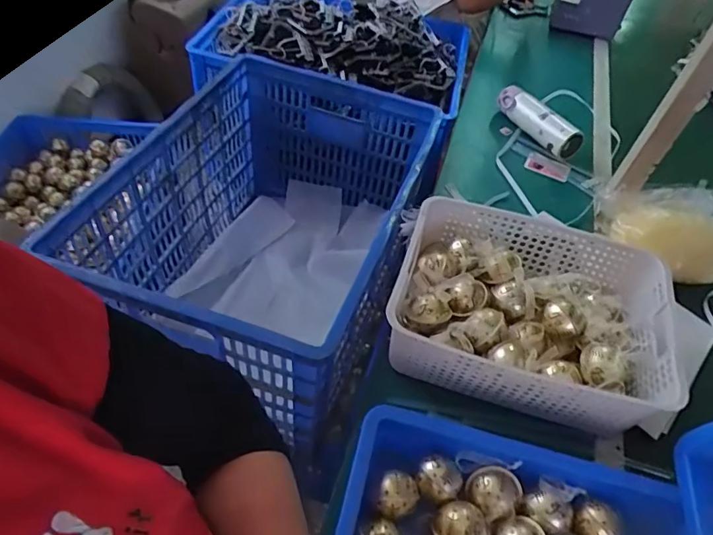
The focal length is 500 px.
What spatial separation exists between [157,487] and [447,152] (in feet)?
3.166

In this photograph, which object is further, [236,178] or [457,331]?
[236,178]

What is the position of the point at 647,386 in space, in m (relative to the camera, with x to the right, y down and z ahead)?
(0.364, 0.148, 0.623)

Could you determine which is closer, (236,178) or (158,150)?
(158,150)

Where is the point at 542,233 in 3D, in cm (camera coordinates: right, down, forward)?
(27.8, -5.1, 74.4)

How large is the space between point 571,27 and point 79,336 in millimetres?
1482

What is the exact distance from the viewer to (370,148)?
44.56 inches

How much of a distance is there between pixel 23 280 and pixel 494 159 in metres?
0.946

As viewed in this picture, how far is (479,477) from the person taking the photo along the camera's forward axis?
0.561m

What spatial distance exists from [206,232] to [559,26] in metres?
1.093

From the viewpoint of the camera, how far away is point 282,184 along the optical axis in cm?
127.1

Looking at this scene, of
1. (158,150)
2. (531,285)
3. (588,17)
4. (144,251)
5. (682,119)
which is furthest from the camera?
(588,17)

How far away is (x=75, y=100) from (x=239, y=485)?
1.601 metres

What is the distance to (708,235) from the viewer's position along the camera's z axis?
791mm

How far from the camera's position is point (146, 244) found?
940 millimetres

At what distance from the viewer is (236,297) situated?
1141mm

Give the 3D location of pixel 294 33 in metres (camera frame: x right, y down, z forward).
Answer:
(-0.142, -0.538, 1.145)

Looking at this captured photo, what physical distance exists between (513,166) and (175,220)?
27.61 inches

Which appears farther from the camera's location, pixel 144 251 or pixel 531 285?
pixel 144 251

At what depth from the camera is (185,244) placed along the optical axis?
42.11 inches

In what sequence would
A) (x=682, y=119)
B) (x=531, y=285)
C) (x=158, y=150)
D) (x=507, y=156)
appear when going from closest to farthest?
(x=531, y=285) → (x=682, y=119) → (x=158, y=150) → (x=507, y=156)

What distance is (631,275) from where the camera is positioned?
0.738 metres

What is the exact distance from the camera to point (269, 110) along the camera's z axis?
3.844 feet
